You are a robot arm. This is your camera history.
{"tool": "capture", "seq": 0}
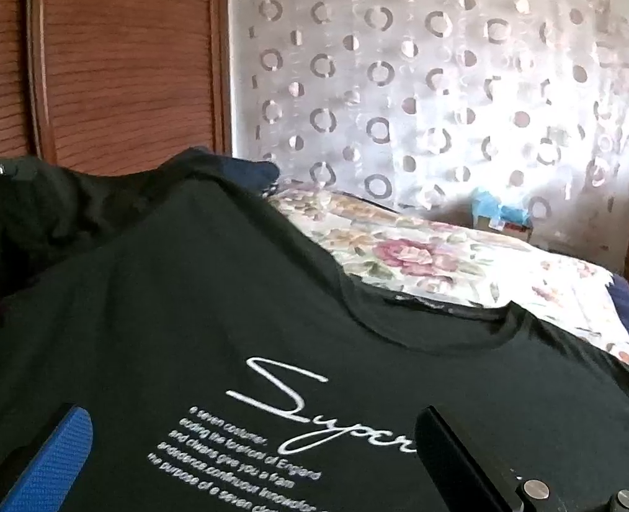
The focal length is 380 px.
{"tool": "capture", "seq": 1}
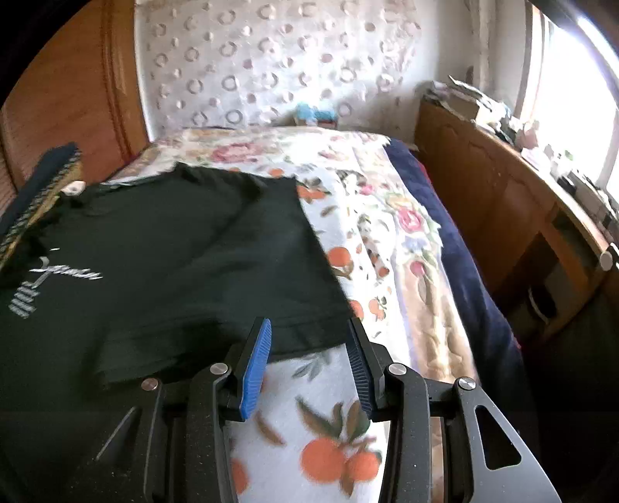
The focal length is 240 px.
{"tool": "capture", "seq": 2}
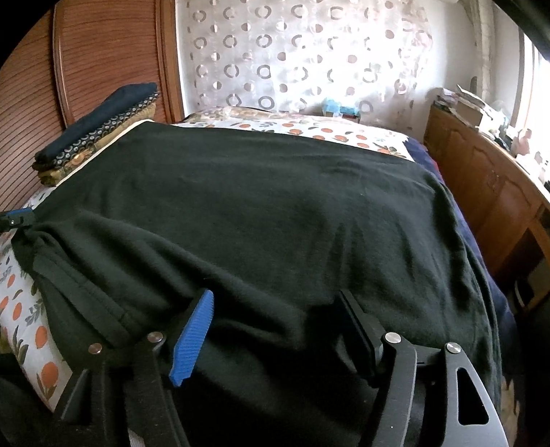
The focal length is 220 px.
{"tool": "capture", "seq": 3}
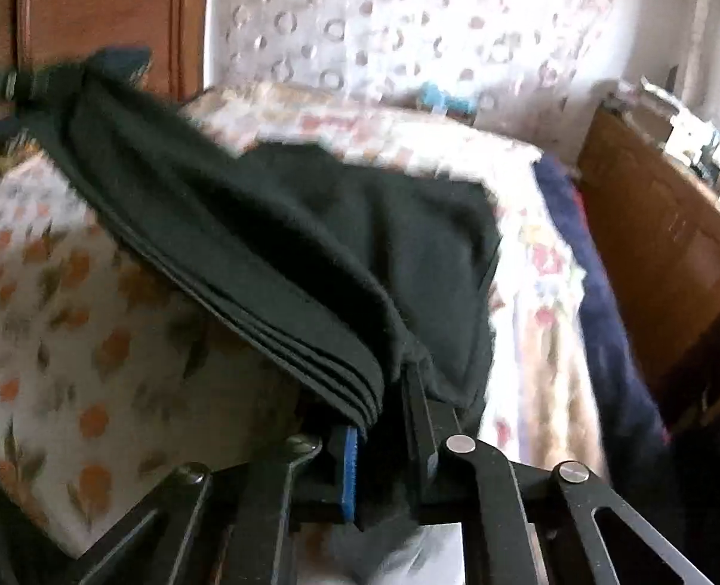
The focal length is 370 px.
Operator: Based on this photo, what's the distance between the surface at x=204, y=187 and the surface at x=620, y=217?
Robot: about 1592 mm
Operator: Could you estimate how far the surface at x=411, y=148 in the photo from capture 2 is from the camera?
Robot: about 910 mm
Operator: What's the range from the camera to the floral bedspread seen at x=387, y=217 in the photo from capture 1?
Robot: about 612 mm
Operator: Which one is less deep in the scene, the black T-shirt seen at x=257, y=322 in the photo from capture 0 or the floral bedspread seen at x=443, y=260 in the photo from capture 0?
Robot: the black T-shirt
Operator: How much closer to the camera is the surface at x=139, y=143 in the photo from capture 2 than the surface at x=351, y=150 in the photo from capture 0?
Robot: 1723 mm
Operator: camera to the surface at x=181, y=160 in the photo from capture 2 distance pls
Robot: about 192 mm
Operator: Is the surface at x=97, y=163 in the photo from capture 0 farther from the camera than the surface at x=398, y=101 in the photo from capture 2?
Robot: no
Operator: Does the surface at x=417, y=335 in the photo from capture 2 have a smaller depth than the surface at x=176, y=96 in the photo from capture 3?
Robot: yes
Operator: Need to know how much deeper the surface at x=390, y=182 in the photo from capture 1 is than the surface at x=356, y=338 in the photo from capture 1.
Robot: about 670 mm
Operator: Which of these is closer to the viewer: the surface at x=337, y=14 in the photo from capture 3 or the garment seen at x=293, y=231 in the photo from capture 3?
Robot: the garment seen at x=293, y=231 in the photo from capture 3
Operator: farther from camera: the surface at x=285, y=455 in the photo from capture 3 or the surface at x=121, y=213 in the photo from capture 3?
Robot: the surface at x=121, y=213 in the photo from capture 3
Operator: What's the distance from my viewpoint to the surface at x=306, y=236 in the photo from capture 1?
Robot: about 207 mm
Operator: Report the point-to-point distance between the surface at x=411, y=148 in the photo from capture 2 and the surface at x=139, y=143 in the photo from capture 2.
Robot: about 1104 mm
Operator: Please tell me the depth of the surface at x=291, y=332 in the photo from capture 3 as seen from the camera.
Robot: about 97 mm
